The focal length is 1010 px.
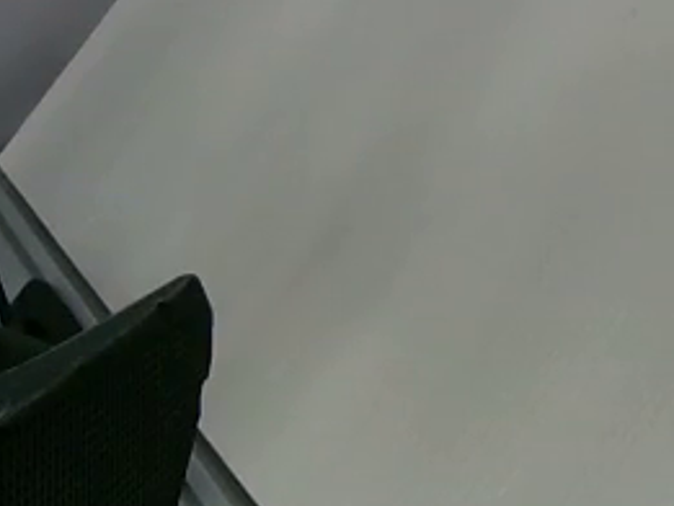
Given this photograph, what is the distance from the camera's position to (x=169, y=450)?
0.138 meters

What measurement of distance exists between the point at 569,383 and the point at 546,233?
0.071 metres

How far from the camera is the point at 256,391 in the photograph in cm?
52.6

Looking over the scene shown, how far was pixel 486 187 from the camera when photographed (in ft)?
1.563

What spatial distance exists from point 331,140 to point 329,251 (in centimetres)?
7.0

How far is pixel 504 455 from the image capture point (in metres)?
0.415

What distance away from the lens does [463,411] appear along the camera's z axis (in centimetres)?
43.7

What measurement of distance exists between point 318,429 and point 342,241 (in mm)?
97

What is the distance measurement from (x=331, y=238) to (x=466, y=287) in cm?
9.6

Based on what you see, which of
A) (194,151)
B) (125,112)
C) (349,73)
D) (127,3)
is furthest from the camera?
(127,3)

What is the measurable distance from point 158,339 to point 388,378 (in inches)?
13.61

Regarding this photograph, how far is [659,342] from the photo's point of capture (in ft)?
1.267

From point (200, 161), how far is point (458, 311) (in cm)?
23.9

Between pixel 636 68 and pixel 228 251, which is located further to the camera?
pixel 228 251

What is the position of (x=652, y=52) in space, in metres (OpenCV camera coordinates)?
(0.143, -0.091, 0.441)

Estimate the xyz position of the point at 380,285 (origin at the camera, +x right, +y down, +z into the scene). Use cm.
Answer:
(2.2, 1.5, 49.7)

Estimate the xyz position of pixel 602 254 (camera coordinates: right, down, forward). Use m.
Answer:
(0.112, 0.001, 0.418)

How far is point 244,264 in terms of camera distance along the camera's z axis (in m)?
0.571

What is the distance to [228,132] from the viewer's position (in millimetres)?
630

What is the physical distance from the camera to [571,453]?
39.5cm

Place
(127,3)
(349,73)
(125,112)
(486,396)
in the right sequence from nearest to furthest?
(486,396) → (349,73) → (125,112) → (127,3)

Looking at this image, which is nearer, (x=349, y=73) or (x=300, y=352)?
(x=300, y=352)

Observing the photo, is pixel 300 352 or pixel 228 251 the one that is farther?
pixel 228 251
